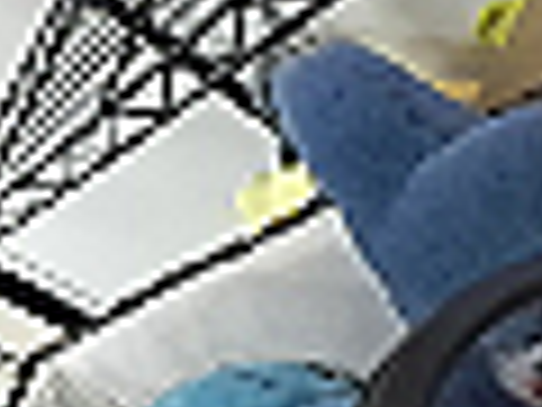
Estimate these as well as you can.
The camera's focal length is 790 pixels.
The point at (438, 58) is how far from the camera, in cm? No need to be exact.
Answer: around 85cm
The point at (248, 131) is how far from the camera, in cm? No need to be exact.
Answer: around 112cm
The point at (4, 67) is how far from the camera, in cm? No need to be exact.
Answer: around 109cm
